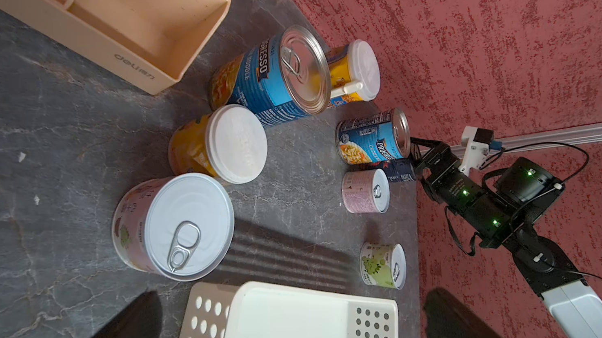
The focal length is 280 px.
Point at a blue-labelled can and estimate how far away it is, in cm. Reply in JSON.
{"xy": [373, 138], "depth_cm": 48.0}
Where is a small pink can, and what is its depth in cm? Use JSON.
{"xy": [365, 186], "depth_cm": 49.0}
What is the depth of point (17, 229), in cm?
18.1
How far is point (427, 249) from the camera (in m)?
0.852
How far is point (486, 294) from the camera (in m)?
0.731
